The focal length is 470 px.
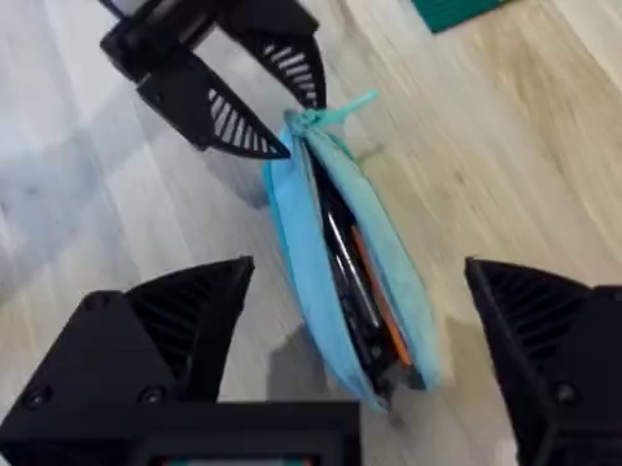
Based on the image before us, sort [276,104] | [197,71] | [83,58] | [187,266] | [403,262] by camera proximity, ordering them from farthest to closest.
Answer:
[83,58], [276,104], [187,266], [403,262], [197,71]

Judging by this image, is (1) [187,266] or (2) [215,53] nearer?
(1) [187,266]

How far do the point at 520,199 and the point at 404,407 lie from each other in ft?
0.65

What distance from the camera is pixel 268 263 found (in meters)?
0.40

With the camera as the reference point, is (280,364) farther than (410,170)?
No

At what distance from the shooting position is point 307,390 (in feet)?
1.23

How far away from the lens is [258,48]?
303 mm

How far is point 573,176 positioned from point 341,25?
0.26 m

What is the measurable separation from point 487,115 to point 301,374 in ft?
0.92

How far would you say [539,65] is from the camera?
42.5cm

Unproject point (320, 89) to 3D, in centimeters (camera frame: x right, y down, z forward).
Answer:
(0.7, -9.8, 32.5)

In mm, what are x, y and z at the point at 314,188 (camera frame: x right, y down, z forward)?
(3, -31, 332)

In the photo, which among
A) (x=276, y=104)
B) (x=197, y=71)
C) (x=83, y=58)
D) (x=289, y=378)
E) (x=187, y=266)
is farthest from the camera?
(x=83, y=58)

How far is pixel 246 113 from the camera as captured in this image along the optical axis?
0.30 meters

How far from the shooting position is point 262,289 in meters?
0.40

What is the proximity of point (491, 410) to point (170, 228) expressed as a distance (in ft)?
0.99

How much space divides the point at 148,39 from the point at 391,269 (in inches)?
8.15

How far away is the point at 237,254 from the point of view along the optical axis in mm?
409

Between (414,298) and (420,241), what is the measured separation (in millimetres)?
78

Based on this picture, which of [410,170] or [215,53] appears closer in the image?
[410,170]

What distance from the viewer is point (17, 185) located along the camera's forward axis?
0.45m

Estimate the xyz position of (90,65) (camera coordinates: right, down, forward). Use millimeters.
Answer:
(-213, -163, 478)

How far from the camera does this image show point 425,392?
14.32 inches
